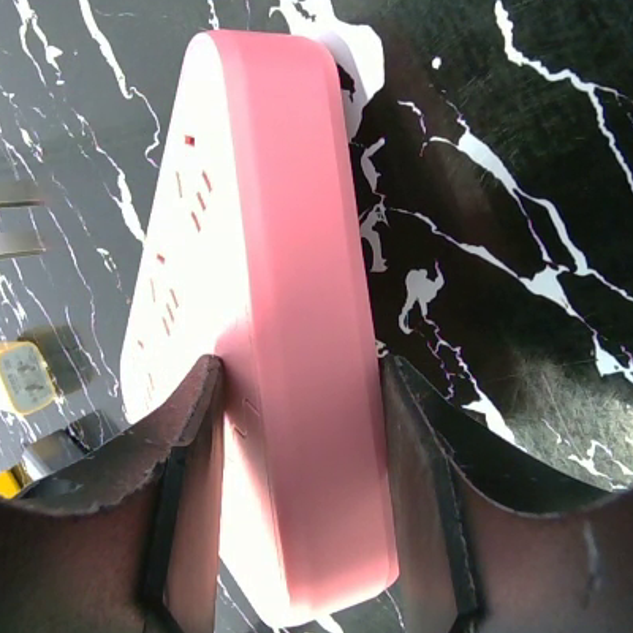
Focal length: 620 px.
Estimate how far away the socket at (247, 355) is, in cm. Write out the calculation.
True size: about 12.9 cm
Edge pixels: (207, 33), (281, 625)
Size in the image = sqrt((281 - 207)^2 + (625 - 33)^2) = 597 px
Depth = focal length * true size / size in the image = 620 * 12.9 / 597 = 13.4 cm
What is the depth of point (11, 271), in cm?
36.5
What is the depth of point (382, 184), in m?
0.157
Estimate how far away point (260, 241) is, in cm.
12.7
